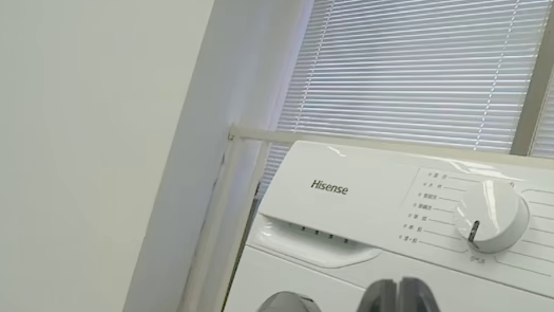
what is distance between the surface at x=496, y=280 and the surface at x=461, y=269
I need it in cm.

2.7 centimetres.

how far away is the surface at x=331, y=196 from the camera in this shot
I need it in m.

0.448 metres.

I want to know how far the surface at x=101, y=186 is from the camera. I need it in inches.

55.4 inches.

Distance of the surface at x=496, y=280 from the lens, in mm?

322 millimetres.

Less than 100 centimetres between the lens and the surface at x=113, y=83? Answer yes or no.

No.

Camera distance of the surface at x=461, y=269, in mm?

341 millimetres.

